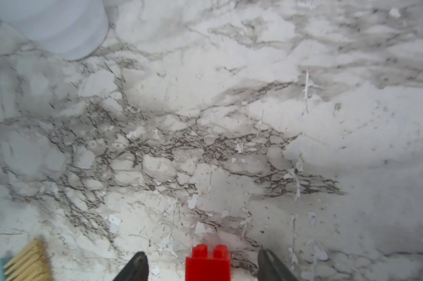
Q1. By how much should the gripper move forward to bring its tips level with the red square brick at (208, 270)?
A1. roughly 1.8 cm

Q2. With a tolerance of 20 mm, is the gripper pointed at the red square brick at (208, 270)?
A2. no

